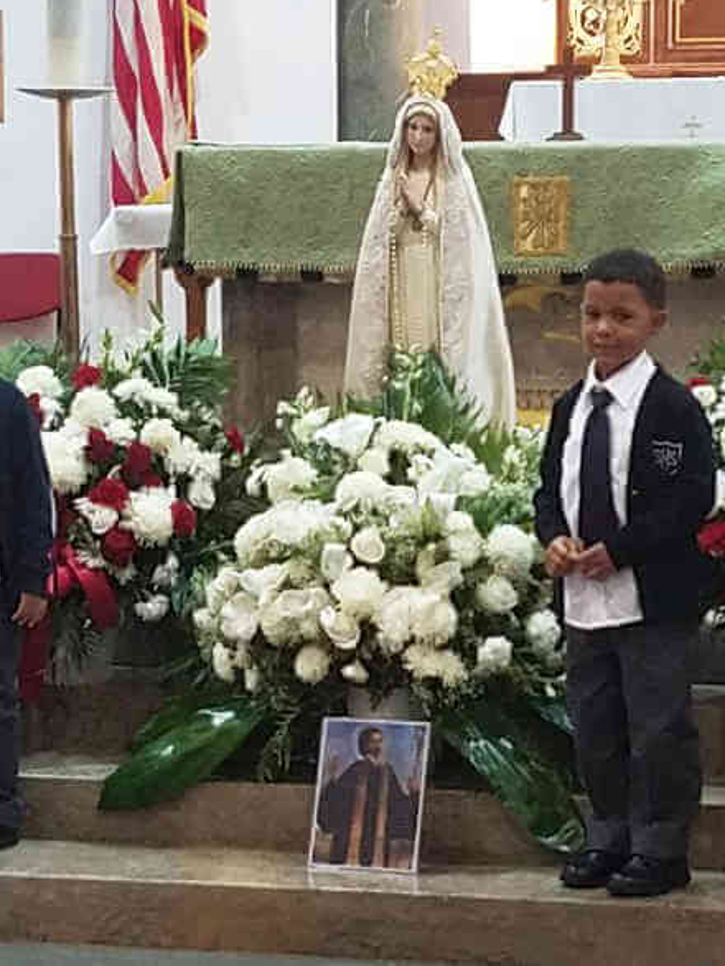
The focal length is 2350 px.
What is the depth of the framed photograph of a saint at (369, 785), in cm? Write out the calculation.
Opposite edges: (377, 718), (361, 869)
Actual size ≈ 29.8 cm
Size in the image = √((377 - 361)² + (869 - 718)²) = 152 px
Depth = focal length · actual size / size in the image = 2350 · 29.8 / 152 = 460.7 cm
